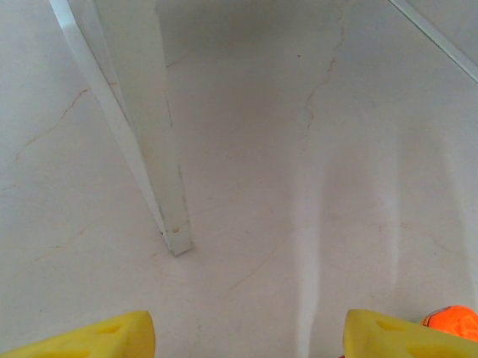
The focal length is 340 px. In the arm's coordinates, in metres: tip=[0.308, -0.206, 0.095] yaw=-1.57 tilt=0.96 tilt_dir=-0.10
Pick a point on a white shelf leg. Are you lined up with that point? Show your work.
White shelf leg: pixel (154, 153)
Spot straight below the gripper: (226, 353)
Offset right in the picture ≈ -0.031 m
Offset up in the picture ≈ 0.046 m
Picture right, in the arm's axes = (cos(yaw), sin(yaw)) = (cos(-1.57), sin(-1.57)) = (0.001, -1.000)
Picture up, in the arm's axes = (-sin(yaw), cos(yaw)) = (1.000, 0.001)
Move = offset right × picture right + offset up × picture up = -0.031 × (0.001, -1.000) + 0.046 × (1.000, 0.001) = (0.046, 0.031) m
Target = tip + move = (0.308, -0.206) + (0.046, 0.031) = (0.354, -0.175) m
Length of the move = √(0.046² + 0.031²) = 0.055 m
Lined up (within 0.02 m)? 0.055 ≥ 0.02, so no
